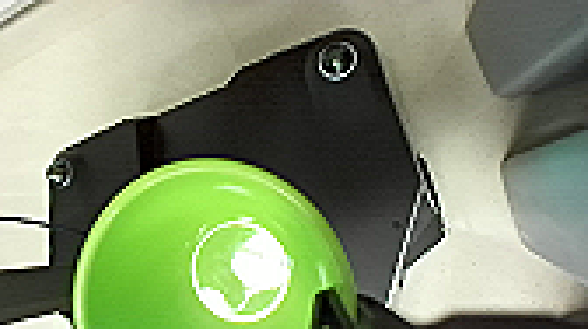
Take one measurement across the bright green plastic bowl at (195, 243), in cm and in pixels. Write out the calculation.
True size ≈ 12.2 cm
Opposite edges: (85, 243), (337, 243)
Apparent size = 337 - 85 = 252 px
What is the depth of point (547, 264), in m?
0.570
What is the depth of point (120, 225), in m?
0.158
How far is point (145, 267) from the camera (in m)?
0.166
